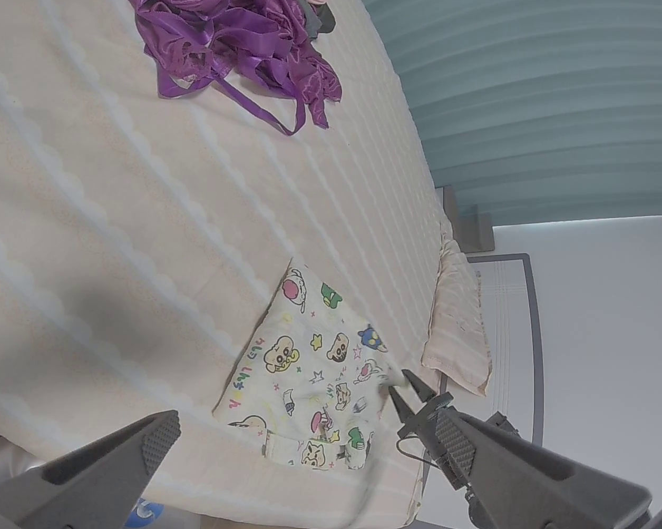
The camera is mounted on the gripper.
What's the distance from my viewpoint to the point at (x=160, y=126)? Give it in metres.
0.219 m
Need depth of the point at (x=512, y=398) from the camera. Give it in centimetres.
94.4 cm
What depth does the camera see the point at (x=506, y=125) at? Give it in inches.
49.4 in
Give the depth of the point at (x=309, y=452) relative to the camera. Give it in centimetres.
33.0 cm
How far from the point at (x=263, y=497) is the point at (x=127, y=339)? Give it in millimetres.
272 mm
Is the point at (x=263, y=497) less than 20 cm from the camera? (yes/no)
no
